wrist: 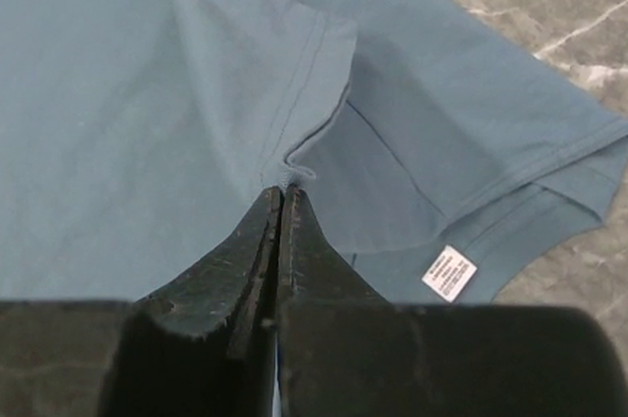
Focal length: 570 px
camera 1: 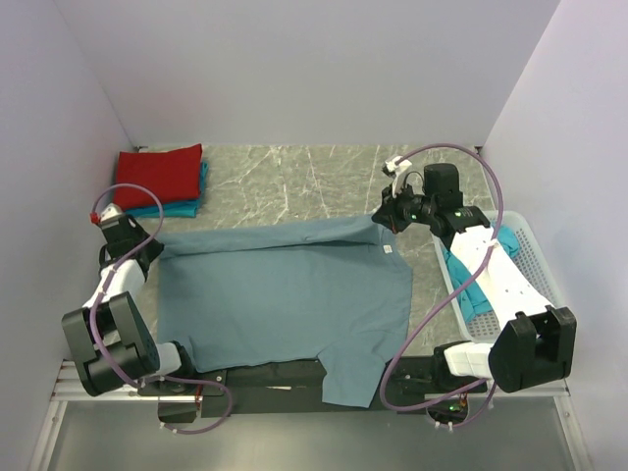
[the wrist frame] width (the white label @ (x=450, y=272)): 21 millimetres
